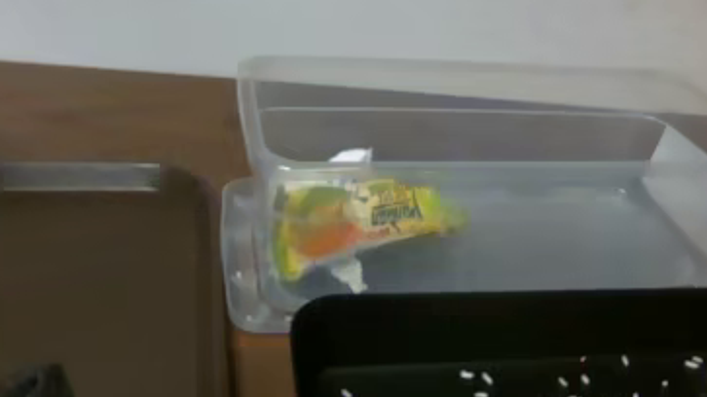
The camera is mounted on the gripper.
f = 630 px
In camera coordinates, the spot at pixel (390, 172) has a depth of 31.5 centimeters.
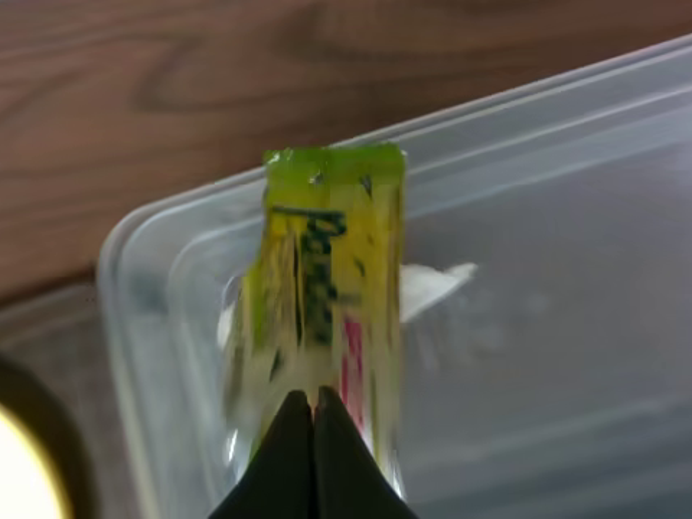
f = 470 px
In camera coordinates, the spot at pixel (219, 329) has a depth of 23.4 centimeters.
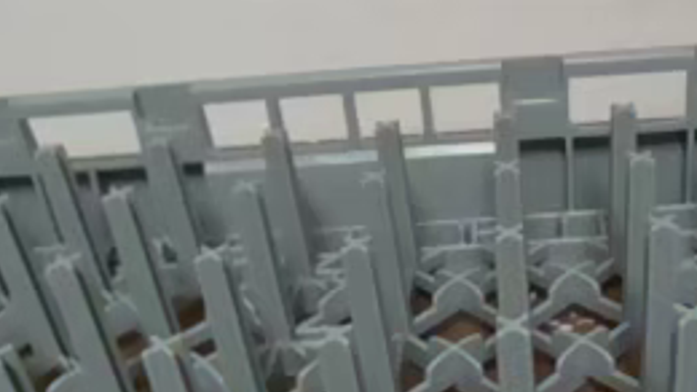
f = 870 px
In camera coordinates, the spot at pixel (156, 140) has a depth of 47.0 centimeters.
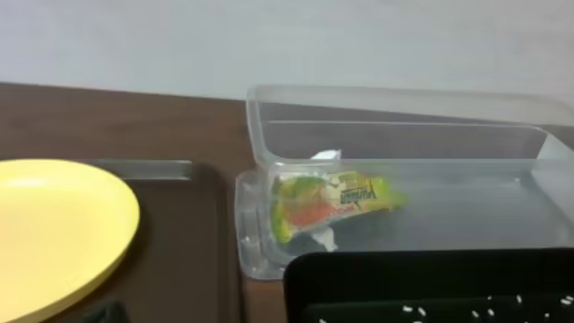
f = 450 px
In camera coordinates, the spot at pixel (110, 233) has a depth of 35.1 centimeters.
